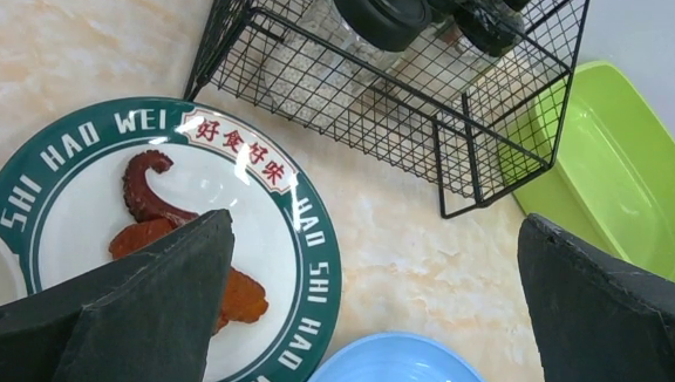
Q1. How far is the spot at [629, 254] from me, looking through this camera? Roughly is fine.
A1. The range from the camera to the spot at [629, 254] is 63 cm.

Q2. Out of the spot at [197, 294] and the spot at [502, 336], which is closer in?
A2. When the spot at [197, 294] and the spot at [502, 336] are compared by distance to the camera, the closer is the spot at [197, 294].

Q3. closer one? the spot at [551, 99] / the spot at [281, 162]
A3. Comparing how far the spot at [551, 99] and the spot at [281, 162] are from the camera, the nearer is the spot at [281, 162].

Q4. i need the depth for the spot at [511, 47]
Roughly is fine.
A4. By my estimate, the spot at [511, 47] is 39 cm from the camera.

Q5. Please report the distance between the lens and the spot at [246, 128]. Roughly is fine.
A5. The camera's distance to the spot at [246, 128] comes out to 35 cm.

